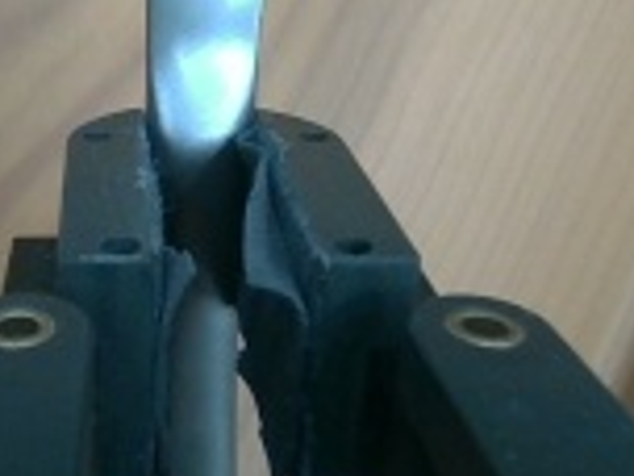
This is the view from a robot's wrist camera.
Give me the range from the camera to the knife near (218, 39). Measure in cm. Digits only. 10.2
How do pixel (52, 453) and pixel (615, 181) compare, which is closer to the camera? pixel (52, 453)
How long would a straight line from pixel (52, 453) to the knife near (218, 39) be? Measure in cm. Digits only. 5.7
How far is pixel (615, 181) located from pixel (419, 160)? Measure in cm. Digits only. 4.0
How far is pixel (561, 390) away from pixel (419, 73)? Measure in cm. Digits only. 11.1
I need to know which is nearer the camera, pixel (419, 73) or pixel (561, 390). pixel (561, 390)
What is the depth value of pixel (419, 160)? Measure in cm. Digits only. 17.2
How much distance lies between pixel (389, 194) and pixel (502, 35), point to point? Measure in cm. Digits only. 3.9
